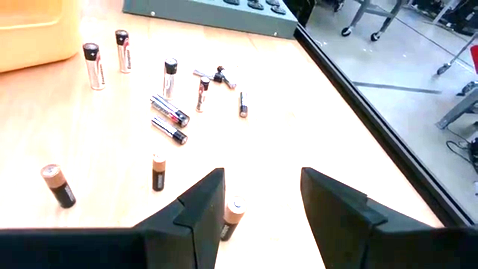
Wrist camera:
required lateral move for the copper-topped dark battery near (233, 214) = left
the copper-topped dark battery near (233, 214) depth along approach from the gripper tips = 4 centimeters
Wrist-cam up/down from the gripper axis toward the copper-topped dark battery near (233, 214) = down
